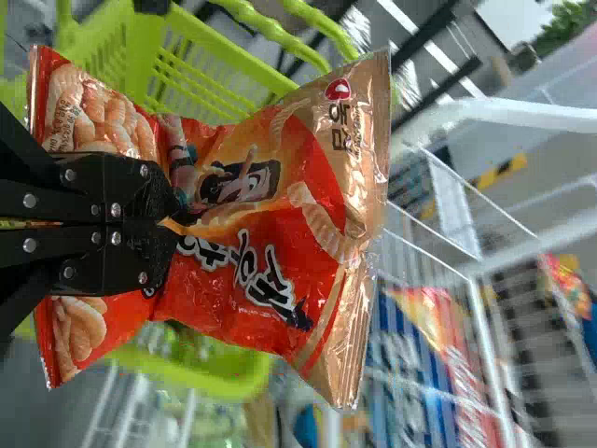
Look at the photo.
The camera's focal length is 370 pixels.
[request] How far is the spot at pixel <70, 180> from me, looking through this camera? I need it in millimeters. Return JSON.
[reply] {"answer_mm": 111}
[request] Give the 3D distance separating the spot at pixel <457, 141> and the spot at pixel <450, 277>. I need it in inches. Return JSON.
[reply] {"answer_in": 81.2}
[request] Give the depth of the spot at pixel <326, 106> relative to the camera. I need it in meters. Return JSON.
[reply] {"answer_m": 0.164}
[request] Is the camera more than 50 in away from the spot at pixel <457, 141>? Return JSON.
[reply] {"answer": true}
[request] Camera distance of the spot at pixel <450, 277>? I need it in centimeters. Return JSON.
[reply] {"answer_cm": 49.8}
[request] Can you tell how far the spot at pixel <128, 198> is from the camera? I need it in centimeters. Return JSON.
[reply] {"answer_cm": 13.6}
